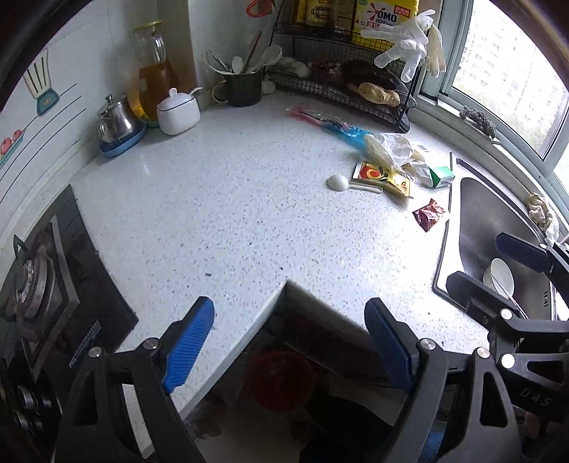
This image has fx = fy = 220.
Which sits closer to the camera, the spot at pixel [162, 215] or the blue-pink wrapper at [334, 125], in this frame?

spot at pixel [162, 215]

For this image, is the camera closer to the spot at pixel [349, 282] or not, when compared with the speckled countertop at [231, 214]?

yes

distance from camera to the white spoon at [338, 182] in centimetres? Just the number.

28.9

i need the depth for the red-brown sachet at [429, 215]
(Unit: centimetres) Just the number.

27.1

i need the depth for the green box at [442, 176]
(Unit: centimetres) Just the number.

29.6

What's the depth to the yellow sachet at [386, 176] in centimetres? Just the number.

29.9

Work out how far the spot at pixel [308, 188] is from the camera's viewpoint. (Unit: centimetres) Just the number.

29.0

the depth at the spot at pixel [147, 239] in centimetres? Just the number.

23.7

